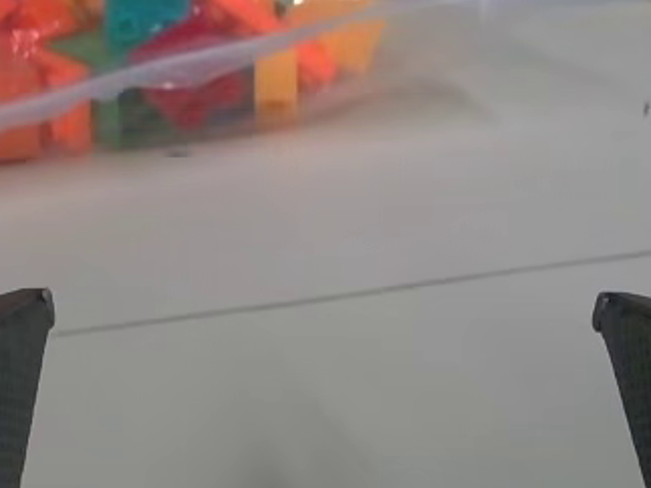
### Please compare the spot at (101, 148) and the spot at (396, 107) and say which is nearer to the camera.
That would be the spot at (101, 148).

### What depth does the camera see the spot at (389, 353) at? No need to be exact.
Looks like 19cm.

### Guess how far the spot at (347, 408) is from the lens. No need to be exact.
17cm.

### Taking depth into account, what's the distance between the spot at (396, 107) and the spot at (347, 408)? No need to be exact.
Somewhere around 16cm.

### What is the direct line distance between the spot at (627, 245) and the spot at (267, 124)? No need to be exact.
roughly 12cm

### How far does the spot at (267, 124) lie from the point of view of this shot? No need to be exact.
The camera is 28cm from the spot at (267, 124).

